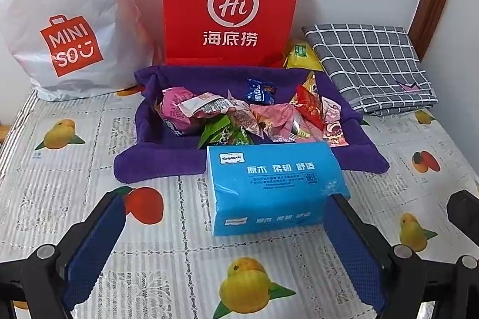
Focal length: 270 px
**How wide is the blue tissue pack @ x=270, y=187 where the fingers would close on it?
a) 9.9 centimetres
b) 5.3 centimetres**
a

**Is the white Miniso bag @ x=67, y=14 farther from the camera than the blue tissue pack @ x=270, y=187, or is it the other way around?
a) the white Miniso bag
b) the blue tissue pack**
a

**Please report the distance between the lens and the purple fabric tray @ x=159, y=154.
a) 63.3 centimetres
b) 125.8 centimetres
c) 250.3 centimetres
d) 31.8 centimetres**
d

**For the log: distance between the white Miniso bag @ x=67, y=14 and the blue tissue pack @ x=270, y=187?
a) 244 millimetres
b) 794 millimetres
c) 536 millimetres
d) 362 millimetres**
d

